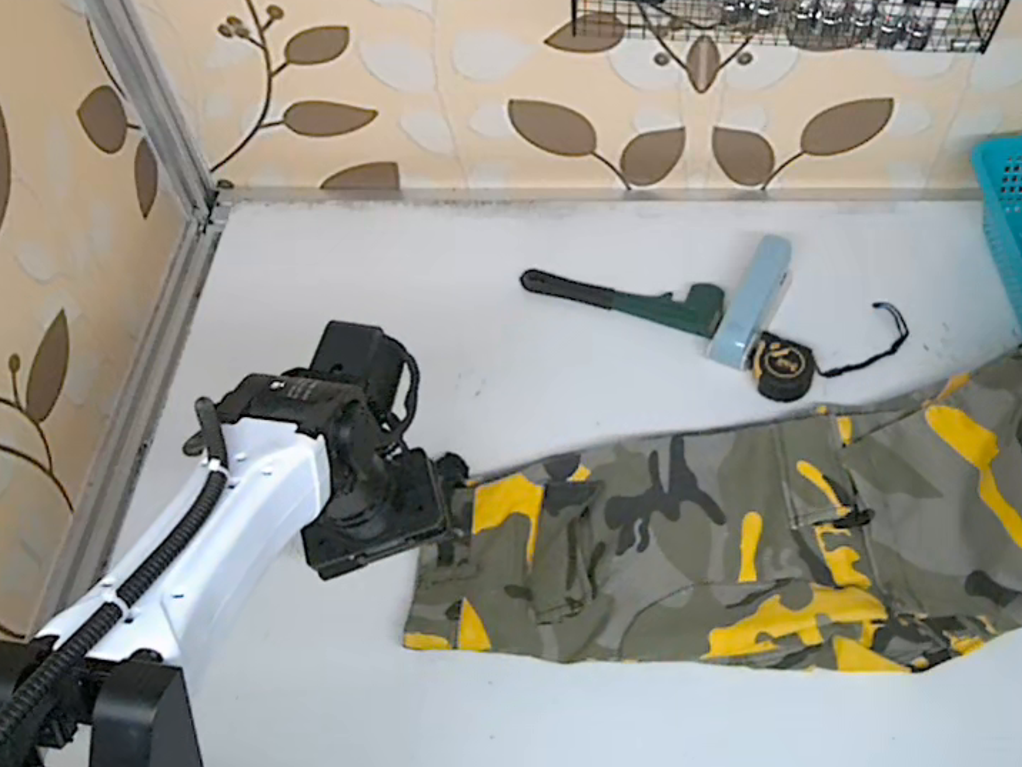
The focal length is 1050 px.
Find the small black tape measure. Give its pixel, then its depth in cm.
(781, 369), 103.9 cm
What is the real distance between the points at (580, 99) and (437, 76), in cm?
15.7
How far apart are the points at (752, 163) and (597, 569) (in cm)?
54.6
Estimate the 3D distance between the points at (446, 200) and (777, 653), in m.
0.643
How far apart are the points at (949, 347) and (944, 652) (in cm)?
32.8
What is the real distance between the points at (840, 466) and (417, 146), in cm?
60.5
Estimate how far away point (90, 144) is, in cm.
105.6
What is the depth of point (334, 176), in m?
1.255
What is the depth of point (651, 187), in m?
1.266
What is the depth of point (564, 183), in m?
1.263
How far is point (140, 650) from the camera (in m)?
0.451
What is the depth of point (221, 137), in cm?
121.1
